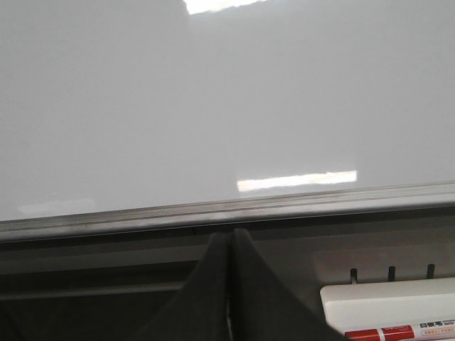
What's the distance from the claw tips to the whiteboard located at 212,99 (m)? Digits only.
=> 0.223
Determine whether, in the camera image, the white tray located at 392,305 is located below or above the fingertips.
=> below
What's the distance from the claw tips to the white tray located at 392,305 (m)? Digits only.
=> 0.325
